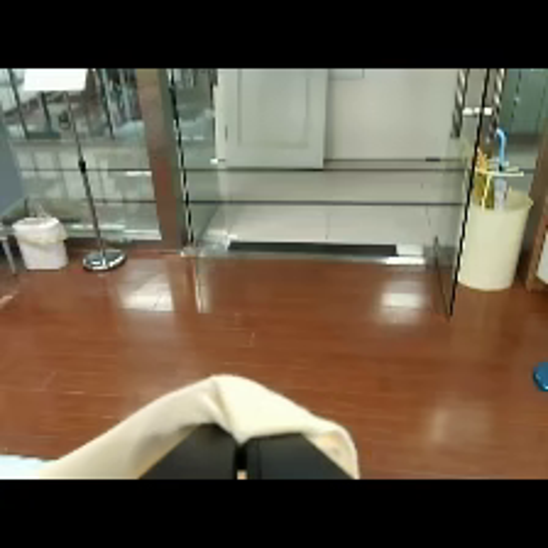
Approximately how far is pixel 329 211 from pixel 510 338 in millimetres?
601

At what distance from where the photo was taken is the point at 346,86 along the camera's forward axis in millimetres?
1356

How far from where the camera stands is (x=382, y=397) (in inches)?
39.35

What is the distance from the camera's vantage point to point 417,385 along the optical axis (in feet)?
3.348

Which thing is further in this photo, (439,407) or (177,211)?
(177,211)

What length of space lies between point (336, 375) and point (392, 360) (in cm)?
11.9

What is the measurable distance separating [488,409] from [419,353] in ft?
0.587

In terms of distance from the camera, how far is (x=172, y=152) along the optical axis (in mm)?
1481

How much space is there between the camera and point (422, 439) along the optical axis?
91.0 centimetres

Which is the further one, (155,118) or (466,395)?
(155,118)

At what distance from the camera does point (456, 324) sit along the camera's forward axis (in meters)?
1.176

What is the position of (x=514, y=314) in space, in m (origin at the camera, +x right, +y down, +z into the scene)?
(0.587, 0.021, 1.191)

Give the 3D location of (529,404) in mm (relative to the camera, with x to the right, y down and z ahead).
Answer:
(498, 172, 961)

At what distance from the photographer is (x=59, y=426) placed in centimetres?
99.3

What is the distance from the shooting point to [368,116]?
4.549 ft

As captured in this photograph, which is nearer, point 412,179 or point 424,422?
point 424,422

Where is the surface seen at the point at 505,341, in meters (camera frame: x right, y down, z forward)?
(0.530, 0.073, 1.116)

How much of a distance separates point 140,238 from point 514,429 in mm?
1098

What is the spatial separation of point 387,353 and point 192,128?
780 mm

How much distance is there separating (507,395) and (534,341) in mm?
189

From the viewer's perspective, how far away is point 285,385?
3.431ft
